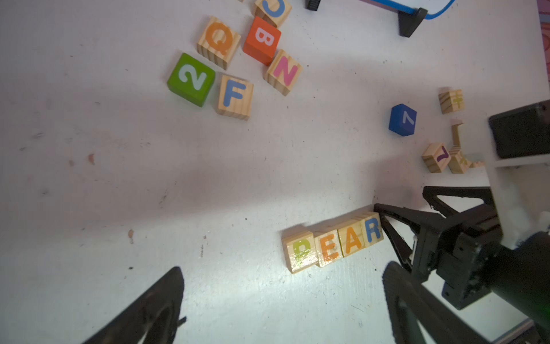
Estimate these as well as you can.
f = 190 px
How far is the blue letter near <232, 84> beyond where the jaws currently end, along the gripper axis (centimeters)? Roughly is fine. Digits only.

13

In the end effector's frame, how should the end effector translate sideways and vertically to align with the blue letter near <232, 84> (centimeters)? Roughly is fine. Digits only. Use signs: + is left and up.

[+4, +7]

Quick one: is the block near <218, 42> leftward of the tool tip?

Yep

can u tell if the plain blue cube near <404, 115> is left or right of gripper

right

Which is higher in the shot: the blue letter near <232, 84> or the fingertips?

The blue letter near <232, 84>

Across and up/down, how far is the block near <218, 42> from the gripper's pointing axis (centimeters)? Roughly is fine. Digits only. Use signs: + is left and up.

[+5, +11]

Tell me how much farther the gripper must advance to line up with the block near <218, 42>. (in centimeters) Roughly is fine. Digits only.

14

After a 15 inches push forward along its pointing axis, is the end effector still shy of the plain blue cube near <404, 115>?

Nope

